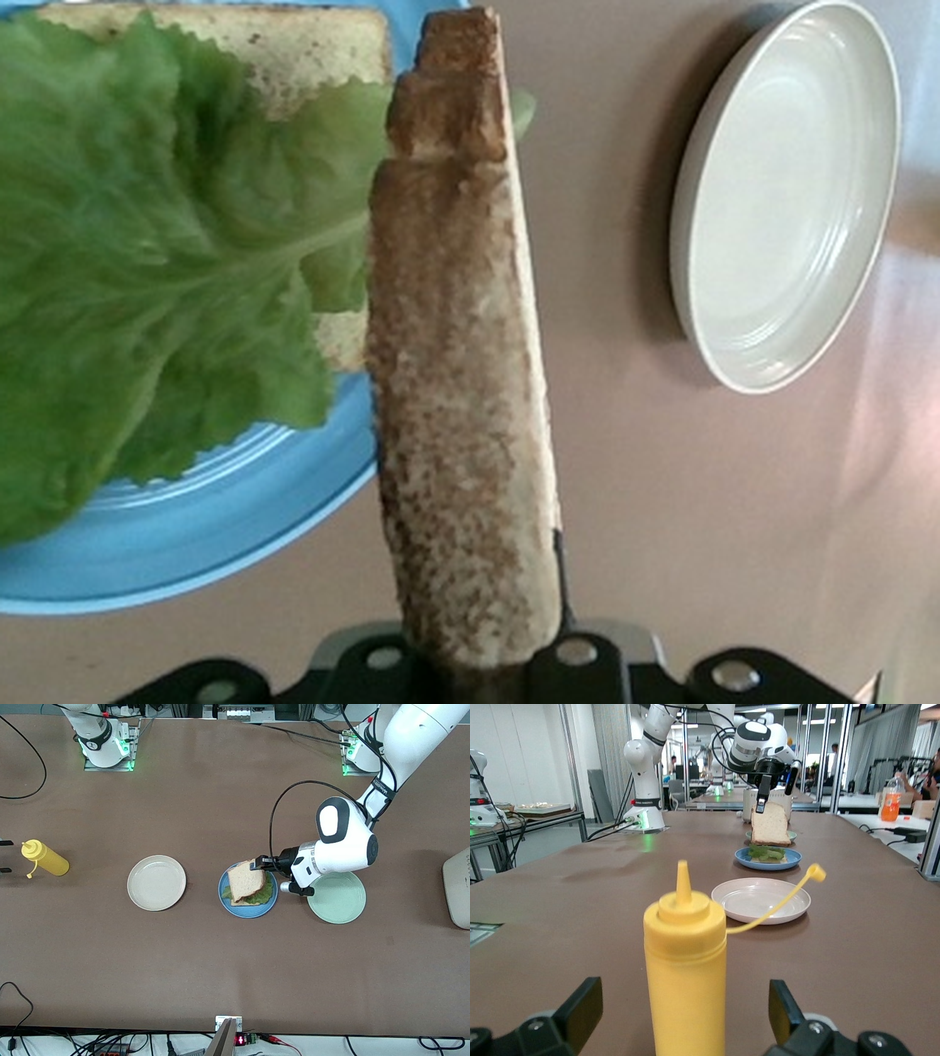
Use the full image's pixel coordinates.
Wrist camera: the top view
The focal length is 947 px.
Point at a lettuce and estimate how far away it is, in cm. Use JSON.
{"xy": [45, 265], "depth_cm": 20.0}
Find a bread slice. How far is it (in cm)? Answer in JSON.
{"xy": [239, 39], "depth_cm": 23.5}
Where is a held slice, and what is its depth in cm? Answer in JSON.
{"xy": [465, 414], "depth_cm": 10.6}
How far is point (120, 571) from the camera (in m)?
0.244
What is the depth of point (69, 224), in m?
0.202
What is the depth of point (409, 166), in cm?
11.9
